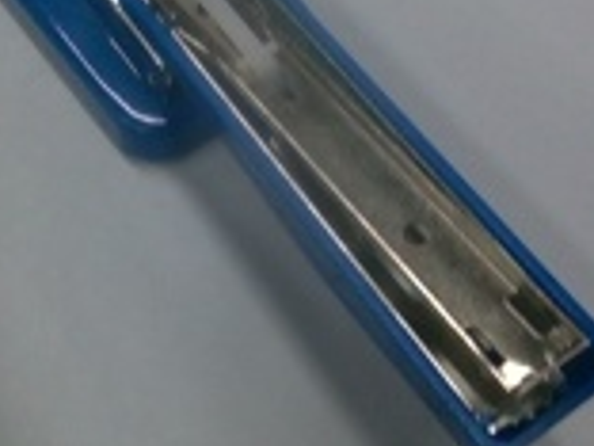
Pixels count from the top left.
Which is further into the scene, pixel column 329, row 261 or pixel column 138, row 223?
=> pixel column 138, row 223
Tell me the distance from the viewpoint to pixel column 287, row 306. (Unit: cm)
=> 15.8
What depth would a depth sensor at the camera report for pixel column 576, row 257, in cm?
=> 16.2
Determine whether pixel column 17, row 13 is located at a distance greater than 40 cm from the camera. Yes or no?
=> No.
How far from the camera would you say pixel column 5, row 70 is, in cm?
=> 17.9
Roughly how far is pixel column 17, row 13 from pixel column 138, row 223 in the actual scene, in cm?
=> 6.2
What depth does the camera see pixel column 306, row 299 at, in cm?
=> 15.8
